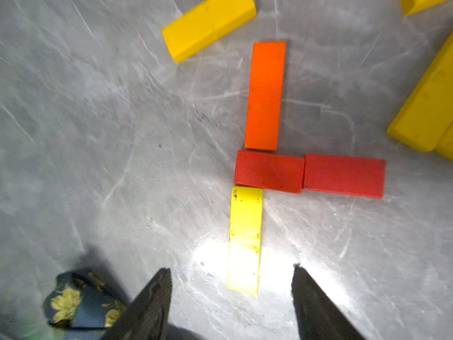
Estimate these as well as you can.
Going by the hand-eye camera, the hand must shift toward the orange bar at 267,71 up.
Ignoring sideways offset, the outer red block at 265,171 is ahead of the fingertips along the tool axis by 3.8in.
Relative to the gripper, the outer red block at 265,171 is on the right.
Depth-wise, along the approach, the yellow block at 227,10 lies in front of the fingers by 6.4in.
The orange bar appears at a camera distance of 7.0in.
In its own frame, the gripper should go toward the yellow block at 227,10 by 0.0in to the right and 4.9in up.
